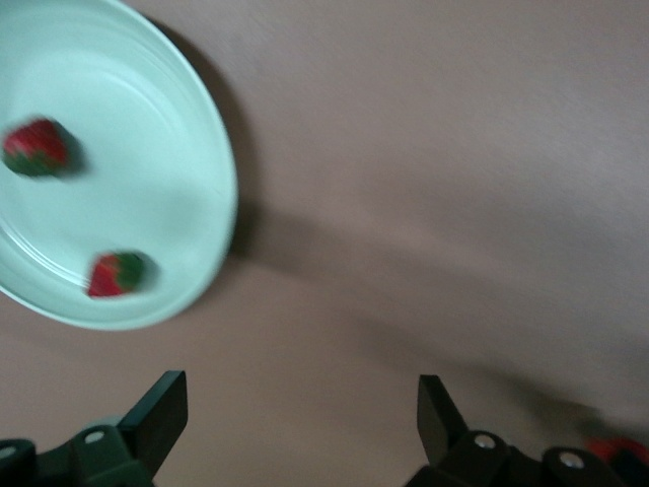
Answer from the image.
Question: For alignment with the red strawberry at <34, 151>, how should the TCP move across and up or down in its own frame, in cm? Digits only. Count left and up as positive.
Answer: (15.5, 11.1)

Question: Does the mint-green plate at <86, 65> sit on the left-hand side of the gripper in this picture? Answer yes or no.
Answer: Yes

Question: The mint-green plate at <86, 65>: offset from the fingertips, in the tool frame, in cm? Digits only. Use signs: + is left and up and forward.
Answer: (13.0, 16.2, 7.6)

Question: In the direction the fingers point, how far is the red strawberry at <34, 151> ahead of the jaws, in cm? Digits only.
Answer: 6.5

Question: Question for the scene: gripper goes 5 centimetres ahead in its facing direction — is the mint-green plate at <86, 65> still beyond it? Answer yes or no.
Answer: Yes

